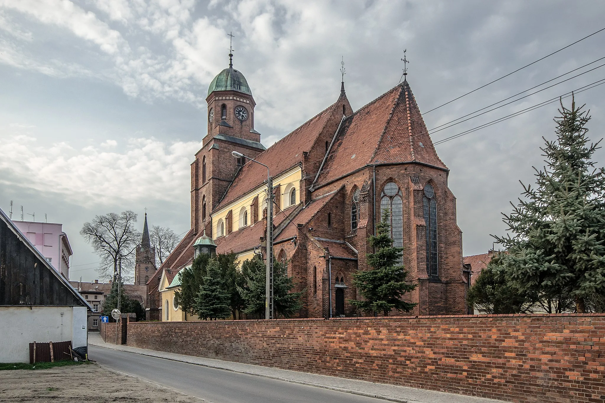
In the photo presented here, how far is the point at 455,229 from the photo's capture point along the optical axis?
2697 centimetres

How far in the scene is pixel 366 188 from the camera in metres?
27.3

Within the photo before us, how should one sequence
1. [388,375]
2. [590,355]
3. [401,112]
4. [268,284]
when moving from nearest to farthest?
[590,355] → [388,375] → [268,284] → [401,112]

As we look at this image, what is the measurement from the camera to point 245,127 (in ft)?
169

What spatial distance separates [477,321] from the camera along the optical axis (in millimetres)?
11797

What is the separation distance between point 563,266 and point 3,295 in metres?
19.1

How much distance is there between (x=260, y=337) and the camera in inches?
760

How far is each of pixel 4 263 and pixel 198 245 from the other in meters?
22.7

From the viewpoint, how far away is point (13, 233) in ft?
63.8

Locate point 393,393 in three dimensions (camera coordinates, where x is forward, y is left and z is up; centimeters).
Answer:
(1212, -212, -448)

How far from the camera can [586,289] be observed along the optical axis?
15344 mm

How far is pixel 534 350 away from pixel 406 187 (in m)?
16.6

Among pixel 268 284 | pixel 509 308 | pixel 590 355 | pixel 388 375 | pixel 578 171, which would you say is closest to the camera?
pixel 590 355

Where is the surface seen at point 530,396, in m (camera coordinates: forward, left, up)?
(10.48, -4.58, -3.92)

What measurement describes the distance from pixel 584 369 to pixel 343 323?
23.1 feet

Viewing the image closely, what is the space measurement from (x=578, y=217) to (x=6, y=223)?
1970cm

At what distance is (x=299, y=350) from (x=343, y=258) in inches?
390

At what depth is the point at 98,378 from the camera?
588 inches

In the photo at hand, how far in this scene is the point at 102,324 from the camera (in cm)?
4994

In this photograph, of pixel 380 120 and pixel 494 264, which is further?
pixel 380 120

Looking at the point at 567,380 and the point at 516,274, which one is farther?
the point at 516,274

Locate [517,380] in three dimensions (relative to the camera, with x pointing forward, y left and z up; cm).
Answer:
(1078, -445, -371)

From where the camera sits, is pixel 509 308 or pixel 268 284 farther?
pixel 509 308
